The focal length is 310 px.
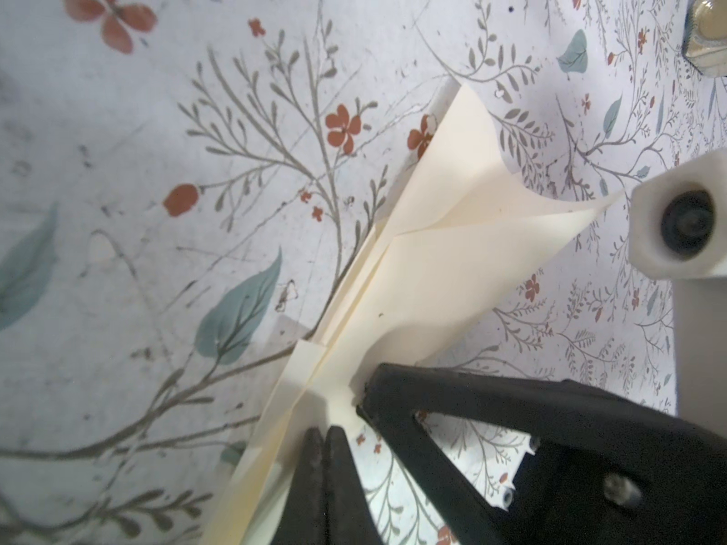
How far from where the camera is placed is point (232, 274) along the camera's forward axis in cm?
7.6

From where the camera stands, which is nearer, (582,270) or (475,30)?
(475,30)

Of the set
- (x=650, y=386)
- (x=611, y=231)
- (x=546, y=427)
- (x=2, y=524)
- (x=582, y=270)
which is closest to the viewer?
(x=2, y=524)

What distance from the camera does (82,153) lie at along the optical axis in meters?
0.054

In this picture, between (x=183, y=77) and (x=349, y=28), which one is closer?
(x=183, y=77)

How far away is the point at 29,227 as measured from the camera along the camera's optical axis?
5.0 centimetres

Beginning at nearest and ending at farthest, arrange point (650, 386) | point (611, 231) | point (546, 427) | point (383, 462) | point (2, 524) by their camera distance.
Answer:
1. point (2, 524)
2. point (546, 427)
3. point (383, 462)
4. point (611, 231)
5. point (650, 386)

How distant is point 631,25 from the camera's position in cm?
21.3

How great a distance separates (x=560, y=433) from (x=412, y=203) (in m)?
0.074

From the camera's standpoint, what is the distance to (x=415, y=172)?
0.110m

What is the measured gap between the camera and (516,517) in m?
0.105

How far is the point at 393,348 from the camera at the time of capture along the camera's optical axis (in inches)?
4.51

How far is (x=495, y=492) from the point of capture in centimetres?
18.0

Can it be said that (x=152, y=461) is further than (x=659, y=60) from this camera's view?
No

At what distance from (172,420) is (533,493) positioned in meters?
0.110

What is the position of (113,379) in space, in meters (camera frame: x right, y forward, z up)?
(-0.056, 0.062, -0.022)

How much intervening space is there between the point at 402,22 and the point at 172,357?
4.56 inches

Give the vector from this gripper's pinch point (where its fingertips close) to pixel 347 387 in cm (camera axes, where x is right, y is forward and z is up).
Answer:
(0.7, 1.0, 1.4)

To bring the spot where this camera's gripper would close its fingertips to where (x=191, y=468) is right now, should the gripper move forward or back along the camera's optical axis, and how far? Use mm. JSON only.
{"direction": "back", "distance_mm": 19}

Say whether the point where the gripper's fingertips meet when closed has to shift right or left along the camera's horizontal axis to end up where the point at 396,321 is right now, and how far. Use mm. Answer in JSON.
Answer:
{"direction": "right", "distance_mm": 24}

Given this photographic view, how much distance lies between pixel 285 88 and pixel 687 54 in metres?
0.371

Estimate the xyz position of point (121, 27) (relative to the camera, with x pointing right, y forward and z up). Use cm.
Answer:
(-4.9, 5.6, 4.7)

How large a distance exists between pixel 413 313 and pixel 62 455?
0.342ft

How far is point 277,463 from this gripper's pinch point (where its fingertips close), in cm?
1.4

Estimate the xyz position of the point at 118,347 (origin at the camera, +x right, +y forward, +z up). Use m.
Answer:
(-0.055, 0.062, -0.016)

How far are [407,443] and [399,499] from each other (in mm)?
51

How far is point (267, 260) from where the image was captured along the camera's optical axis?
0.081 metres
